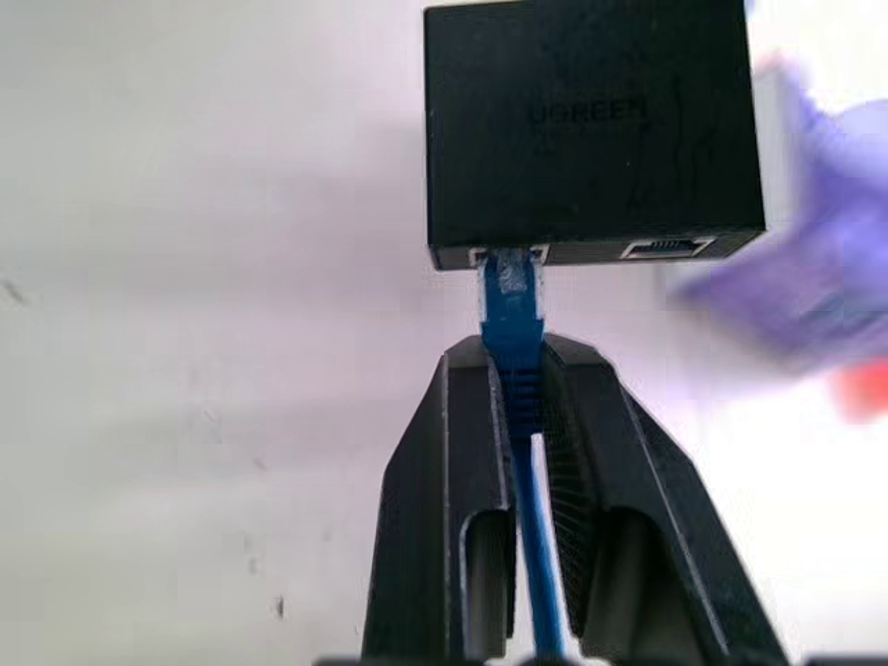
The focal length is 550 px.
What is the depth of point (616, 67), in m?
0.087
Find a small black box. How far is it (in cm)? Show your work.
Location: (590, 124)
Opposite edges: (427, 137), (754, 124)
Size in the image = √((754 - 427)² + (137 - 124)²) = 327 px
Real size ≈ 5.1 cm
Distance from the camera = focal length · real size / size in the image = 550 · 5.1 / 327 = 8.6 cm
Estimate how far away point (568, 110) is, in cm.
8.8
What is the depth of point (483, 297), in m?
0.094
